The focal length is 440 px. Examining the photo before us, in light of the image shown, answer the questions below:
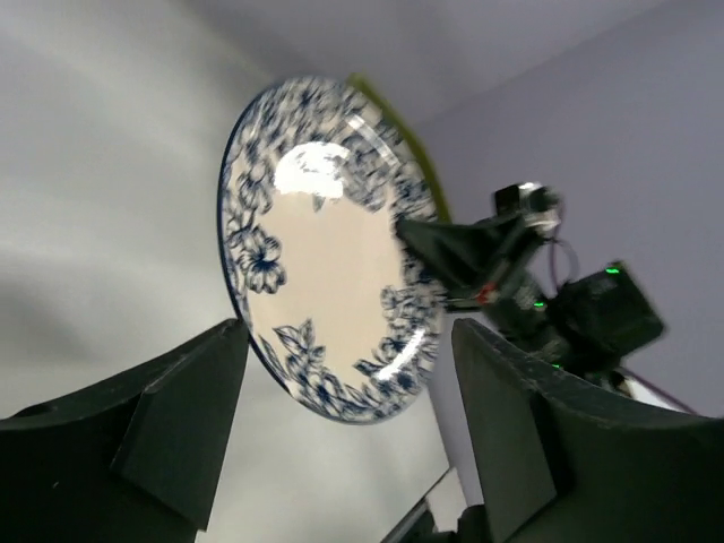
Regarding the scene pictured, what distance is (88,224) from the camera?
32.9 cm

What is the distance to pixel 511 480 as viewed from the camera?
0.092m

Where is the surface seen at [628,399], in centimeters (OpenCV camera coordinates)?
(4.7, 2.2, 7.9)

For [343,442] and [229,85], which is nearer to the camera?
[343,442]

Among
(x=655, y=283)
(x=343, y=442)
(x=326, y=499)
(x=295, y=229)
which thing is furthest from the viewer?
(x=655, y=283)

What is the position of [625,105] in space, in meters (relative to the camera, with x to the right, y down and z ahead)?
(0.483, -0.320, 0.814)

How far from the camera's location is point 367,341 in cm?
28.2

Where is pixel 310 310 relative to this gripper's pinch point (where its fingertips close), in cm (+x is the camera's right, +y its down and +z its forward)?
(-2.5, 0.2, 9.9)

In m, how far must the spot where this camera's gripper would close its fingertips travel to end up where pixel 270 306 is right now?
0.083

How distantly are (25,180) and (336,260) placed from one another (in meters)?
0.221

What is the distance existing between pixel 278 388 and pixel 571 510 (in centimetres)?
42.5

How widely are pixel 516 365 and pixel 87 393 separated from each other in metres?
0.089

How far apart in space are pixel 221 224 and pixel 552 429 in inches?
6.34

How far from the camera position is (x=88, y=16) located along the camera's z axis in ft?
1.306

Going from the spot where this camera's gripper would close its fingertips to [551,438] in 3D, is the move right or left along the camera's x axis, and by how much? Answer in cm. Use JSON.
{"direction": "right", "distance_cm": 3.6}

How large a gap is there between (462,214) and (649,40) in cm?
45.9

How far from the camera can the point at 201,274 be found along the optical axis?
1.379 feet

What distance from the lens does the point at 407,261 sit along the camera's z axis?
0.335 metres

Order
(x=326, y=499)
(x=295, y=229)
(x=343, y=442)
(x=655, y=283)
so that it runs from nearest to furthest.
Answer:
(x=295, y=229) → (x=326, y=499) → (x=343, y=442) → (x=655, y=283)

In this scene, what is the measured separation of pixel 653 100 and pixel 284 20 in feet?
2.167

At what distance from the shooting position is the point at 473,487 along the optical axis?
0.857 m

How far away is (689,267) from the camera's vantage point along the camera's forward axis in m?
0.744

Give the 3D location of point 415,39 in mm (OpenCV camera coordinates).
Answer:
(86, -405, 744)

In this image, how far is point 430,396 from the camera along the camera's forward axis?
0.905 metres

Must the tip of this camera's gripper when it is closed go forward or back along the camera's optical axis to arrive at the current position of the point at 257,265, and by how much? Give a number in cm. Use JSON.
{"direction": "forward", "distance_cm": 6.7}

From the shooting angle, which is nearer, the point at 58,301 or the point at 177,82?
the point at 58,301

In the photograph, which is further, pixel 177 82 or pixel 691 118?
pixel 691 118
